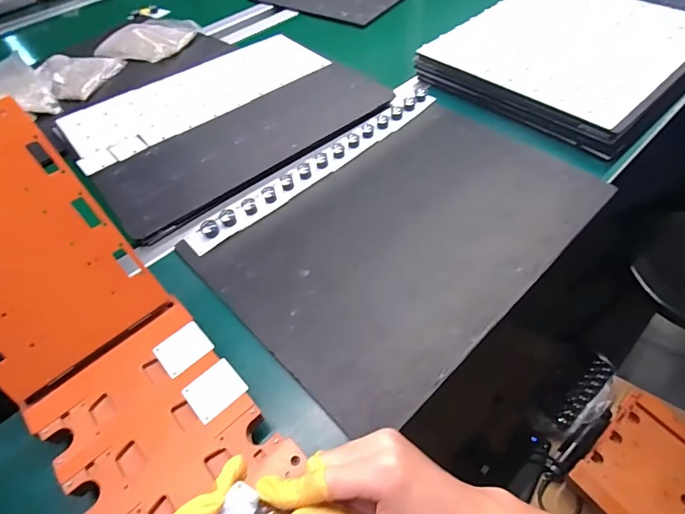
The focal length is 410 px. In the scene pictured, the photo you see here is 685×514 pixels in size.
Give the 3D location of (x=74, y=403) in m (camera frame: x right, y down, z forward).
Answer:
(-0.257, 0.141, 0.389)

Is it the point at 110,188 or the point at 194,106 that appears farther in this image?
the point at 194,106

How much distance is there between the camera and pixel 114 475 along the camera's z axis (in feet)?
1.142

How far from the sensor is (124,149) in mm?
666

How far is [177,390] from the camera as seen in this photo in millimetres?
392

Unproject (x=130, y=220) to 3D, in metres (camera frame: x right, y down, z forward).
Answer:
(-0.291, -0.050, 0.561)

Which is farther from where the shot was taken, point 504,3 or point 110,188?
point 504,3

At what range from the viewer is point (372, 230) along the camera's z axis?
0.541 meters

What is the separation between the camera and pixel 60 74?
80.6cm

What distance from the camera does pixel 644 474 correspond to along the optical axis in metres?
0.759

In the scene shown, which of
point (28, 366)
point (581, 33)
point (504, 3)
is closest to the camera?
point (28, 366)

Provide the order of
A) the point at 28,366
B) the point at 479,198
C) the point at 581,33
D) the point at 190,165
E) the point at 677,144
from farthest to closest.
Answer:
the point at 677,144 → the point at 581,33 → the point at 190,165 → the point at 479,198 → the point at 28,366

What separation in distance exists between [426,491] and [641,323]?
1203mm

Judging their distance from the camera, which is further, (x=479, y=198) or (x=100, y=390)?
(x=479, y=198)

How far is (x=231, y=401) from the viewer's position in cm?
37.9

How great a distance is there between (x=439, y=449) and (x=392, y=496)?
847 millimetres

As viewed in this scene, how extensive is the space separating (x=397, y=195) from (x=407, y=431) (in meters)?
0.704

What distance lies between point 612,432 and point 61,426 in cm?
92.9

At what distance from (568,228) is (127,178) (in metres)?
0.628

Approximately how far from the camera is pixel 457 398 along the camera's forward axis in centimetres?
100.4

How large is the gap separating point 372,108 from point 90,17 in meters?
1.022

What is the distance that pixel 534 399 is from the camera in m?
0.914

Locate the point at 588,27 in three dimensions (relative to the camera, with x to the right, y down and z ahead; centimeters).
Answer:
(44.5, -41.5, 74.5)
